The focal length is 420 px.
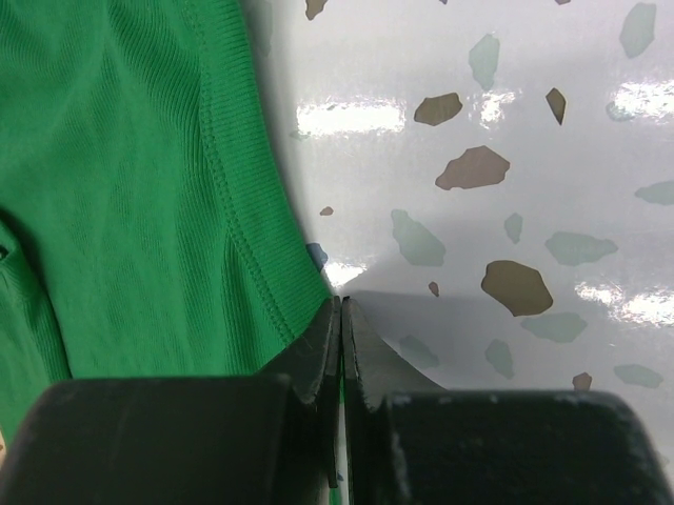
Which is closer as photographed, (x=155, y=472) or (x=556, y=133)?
(x=155, y=472)

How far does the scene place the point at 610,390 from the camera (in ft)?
0.401

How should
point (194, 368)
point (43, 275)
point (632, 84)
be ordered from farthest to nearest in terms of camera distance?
point (43, 275) > point (194, 368) > point (632, 84)

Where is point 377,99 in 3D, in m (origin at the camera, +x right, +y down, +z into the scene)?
(0.010, -0.049, 0.128)

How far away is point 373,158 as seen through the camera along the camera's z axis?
5.24 inches

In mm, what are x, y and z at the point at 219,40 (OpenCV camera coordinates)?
(-42, -73, 136)

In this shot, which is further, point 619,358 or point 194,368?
point 194,368

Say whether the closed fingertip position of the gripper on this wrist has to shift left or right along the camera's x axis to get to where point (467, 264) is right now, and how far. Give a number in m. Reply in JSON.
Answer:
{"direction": "right", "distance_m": 0.040}

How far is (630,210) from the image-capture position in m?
0.108

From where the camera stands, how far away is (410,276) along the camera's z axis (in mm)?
139

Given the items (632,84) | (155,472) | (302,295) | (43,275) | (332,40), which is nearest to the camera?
(155,472)

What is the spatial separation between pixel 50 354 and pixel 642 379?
26.6 centimetres

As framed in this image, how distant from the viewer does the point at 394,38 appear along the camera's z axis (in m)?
0.121

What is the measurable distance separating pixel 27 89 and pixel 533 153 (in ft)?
0.697

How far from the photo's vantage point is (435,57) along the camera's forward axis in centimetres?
11.8

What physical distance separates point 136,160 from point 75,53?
5.2 centimetres

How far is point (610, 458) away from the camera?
1.18 inches

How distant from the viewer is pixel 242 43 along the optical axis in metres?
0.135

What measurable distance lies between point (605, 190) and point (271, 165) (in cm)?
10.2

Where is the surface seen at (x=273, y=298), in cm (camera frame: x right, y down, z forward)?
(-2.6, 1.4, 15.1)

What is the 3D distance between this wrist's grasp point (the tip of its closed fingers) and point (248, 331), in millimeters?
40

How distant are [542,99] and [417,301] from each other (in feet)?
0.232

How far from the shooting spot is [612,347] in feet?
0.390

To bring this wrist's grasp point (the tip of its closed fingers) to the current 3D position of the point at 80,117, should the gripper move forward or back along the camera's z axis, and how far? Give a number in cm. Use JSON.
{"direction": "forward", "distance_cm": 2.3}

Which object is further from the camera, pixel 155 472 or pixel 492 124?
pixel 492 124

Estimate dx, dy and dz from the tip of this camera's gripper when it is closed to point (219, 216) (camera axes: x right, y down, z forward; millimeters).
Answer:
(-45, -34, 4)
